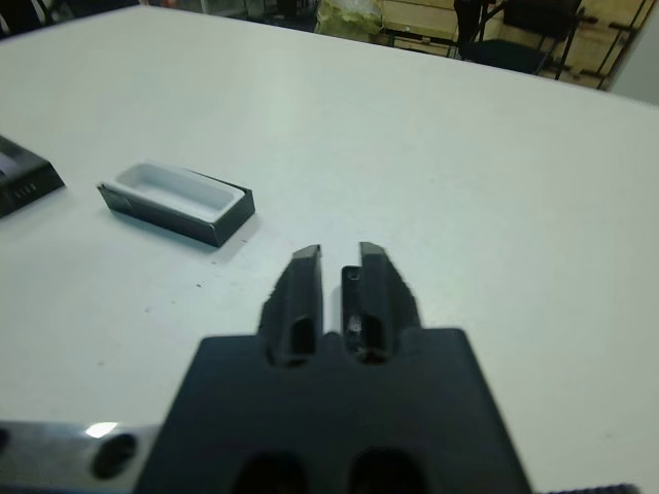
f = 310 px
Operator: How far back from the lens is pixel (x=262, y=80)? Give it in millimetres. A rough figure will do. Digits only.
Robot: 449
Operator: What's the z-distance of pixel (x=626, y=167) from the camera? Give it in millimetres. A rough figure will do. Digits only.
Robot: 341
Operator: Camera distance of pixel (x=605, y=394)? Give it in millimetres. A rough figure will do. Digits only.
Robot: 171
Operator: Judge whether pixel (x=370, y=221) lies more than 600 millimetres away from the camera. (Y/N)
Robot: N
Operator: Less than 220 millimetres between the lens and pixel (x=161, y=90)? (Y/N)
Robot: N
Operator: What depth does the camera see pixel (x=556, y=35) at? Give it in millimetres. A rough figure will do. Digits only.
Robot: 1802
